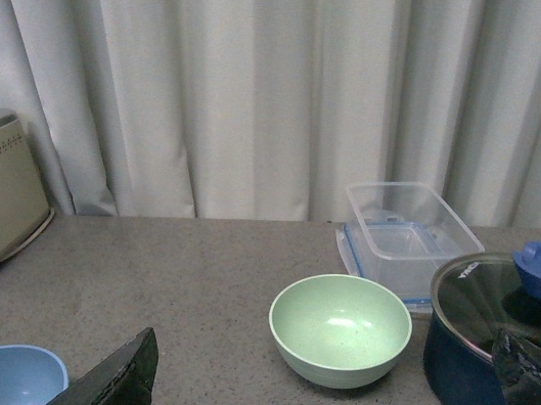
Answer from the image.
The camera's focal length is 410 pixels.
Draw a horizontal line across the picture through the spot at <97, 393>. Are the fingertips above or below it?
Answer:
The fingertips appear above the spot at <97, 393> in the picture.
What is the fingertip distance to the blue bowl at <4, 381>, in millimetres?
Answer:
roughly 386 mm
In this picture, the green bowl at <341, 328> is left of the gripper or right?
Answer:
Going by the photo, right.
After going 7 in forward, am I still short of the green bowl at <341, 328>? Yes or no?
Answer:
Yes
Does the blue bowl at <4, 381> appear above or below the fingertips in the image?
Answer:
The blue bowl at <4, 381> appears below the fingertips in the image.
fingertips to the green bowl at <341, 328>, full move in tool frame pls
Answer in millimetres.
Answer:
The gripper should go 54 mm to the right, 234 mm down and 267 mm forward.
